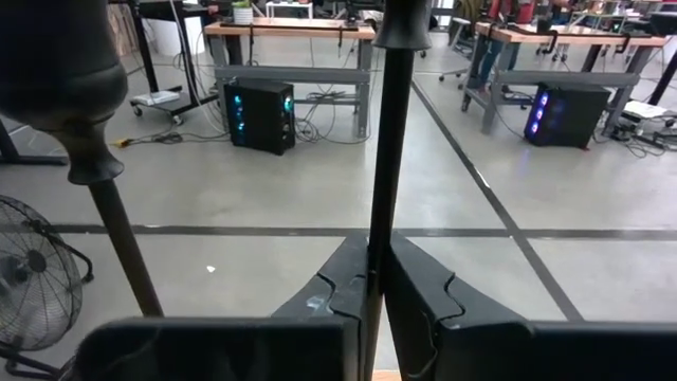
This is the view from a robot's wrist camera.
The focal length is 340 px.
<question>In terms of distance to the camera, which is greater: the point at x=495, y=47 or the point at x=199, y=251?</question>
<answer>the point at x=495, y=47</answer>
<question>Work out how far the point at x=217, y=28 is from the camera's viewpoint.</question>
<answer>2.42 m</answer>
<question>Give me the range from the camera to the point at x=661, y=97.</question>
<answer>3.35 m</answer>
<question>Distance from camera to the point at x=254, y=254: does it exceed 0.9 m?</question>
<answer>yes</answer>
